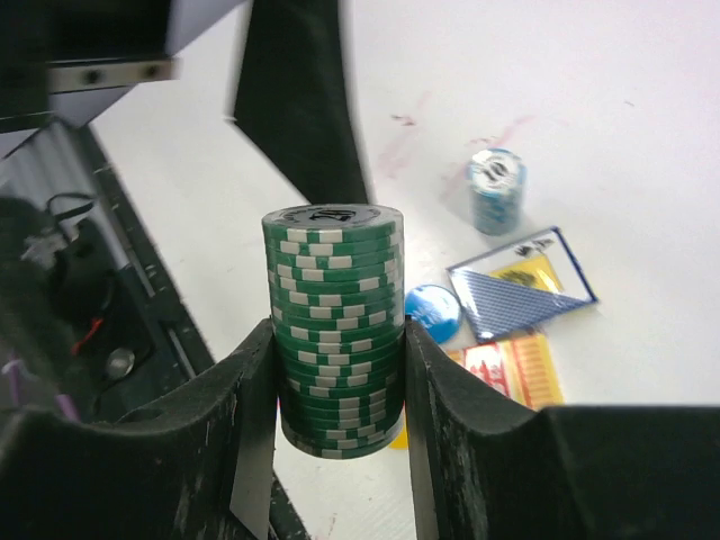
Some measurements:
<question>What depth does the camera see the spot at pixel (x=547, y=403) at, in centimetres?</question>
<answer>30 centimetres</answer>
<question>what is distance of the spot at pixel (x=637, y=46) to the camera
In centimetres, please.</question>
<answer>40 centimetres</answer>
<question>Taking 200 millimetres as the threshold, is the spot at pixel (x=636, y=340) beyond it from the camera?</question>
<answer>yep</answer>
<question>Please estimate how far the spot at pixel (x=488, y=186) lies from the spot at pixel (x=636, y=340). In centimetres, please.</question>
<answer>15 centimetres</answer>
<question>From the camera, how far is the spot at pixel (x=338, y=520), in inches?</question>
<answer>13 inches</answer>
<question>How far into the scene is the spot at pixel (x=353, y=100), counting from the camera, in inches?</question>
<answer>18 inches</answer>
